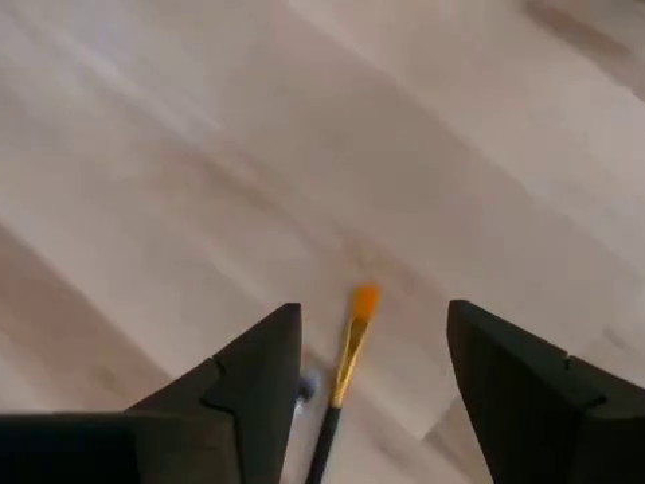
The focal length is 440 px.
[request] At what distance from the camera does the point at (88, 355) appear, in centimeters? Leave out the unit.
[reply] 17.1
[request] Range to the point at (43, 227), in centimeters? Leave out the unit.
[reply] 17.5
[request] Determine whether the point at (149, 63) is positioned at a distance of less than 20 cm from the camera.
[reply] Yes.
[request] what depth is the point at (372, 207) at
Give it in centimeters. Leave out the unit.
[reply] 15.2
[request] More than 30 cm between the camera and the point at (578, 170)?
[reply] No.
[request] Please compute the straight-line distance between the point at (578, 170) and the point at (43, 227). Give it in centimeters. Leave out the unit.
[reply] 19.9
